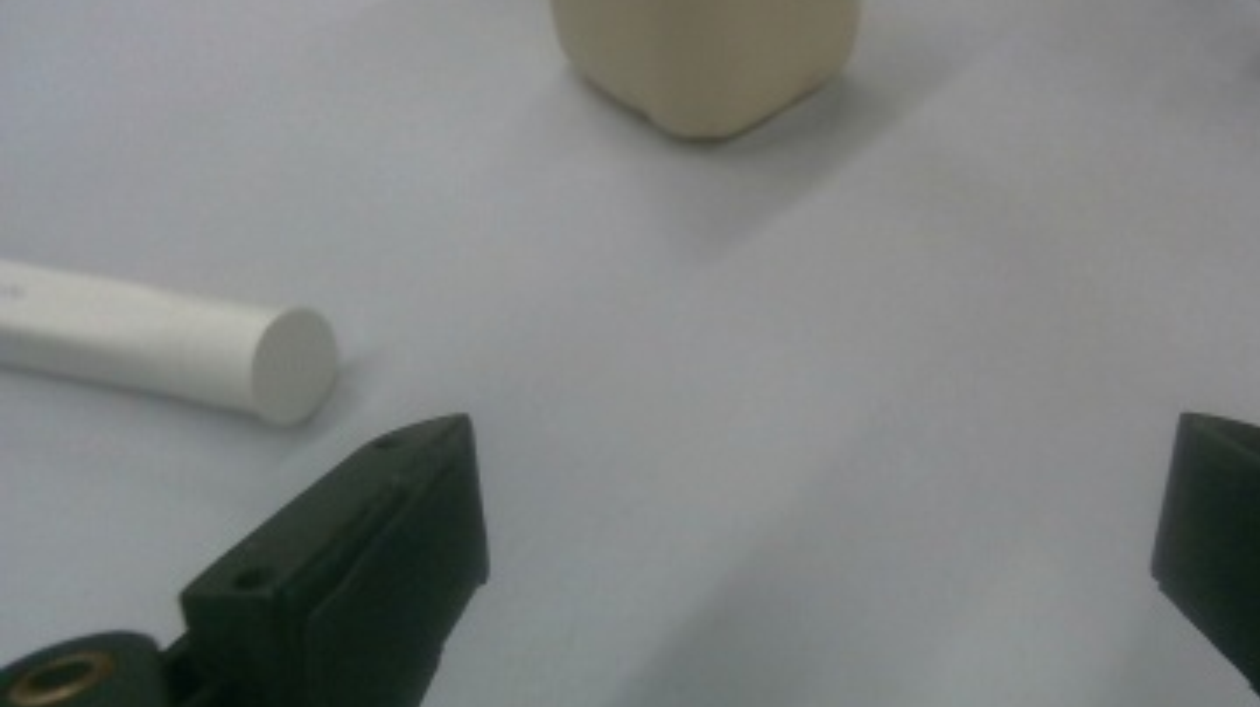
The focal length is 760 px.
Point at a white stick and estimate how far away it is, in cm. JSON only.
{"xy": [169, 337], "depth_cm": 16.0}
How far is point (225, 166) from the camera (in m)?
0.23
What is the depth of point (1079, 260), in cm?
21.3
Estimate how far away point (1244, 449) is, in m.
0.08
